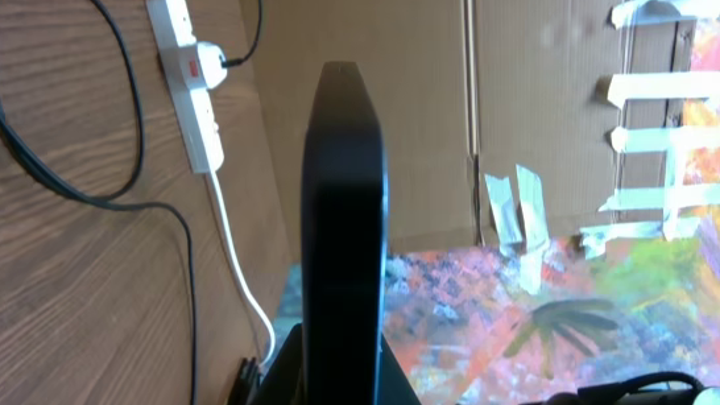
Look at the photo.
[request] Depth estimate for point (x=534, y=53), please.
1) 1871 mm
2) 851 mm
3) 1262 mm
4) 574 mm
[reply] 2
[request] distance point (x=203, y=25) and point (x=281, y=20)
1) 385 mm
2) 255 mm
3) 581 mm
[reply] 2
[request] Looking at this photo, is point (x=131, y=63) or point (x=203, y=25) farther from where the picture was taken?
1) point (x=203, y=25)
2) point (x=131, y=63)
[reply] 1
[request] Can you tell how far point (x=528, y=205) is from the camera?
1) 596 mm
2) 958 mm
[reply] 2
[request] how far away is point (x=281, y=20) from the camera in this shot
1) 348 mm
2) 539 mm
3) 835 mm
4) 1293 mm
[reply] 3
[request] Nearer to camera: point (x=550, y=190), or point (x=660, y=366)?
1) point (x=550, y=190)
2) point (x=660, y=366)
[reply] 1
